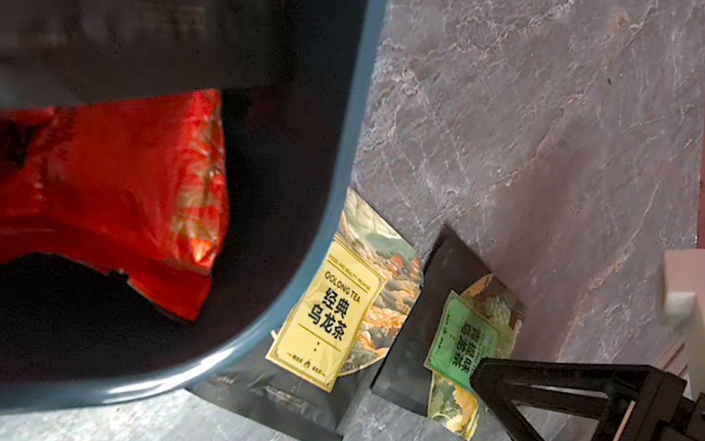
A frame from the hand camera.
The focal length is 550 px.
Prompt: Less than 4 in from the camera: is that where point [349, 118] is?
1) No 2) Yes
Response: 1

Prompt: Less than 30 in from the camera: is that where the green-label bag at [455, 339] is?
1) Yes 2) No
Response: 1

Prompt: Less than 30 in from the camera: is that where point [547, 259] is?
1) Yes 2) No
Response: 1

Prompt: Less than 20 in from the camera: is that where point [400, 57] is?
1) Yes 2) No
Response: 1

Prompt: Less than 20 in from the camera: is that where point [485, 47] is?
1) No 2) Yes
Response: 2

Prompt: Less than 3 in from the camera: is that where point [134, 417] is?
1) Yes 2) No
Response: 2

